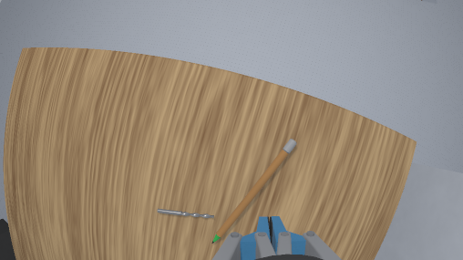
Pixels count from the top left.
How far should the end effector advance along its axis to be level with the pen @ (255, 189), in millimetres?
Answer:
roughly 70 mm
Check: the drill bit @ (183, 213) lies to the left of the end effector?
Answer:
yep
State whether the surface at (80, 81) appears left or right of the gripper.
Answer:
left
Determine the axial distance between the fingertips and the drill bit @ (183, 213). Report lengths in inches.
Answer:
roughly 2.9 in
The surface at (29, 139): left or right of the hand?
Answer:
left
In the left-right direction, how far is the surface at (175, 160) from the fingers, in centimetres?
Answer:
left by 9.7 cm
